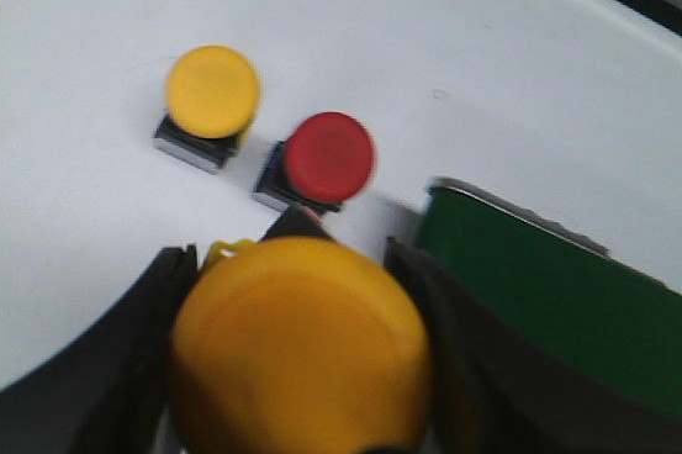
If you sort the red button at <329, 152> and the yellow button at <211, 84> by negative x ascending, which is at index 0, the yellow button at <211, 84> or the red button at <329, 152>?
=> The red button
In 'from the camera, the yellow button at <211, 84> is on the ___ of the red button at <329, 152>', which option is incorrect, right or left?
=> Right
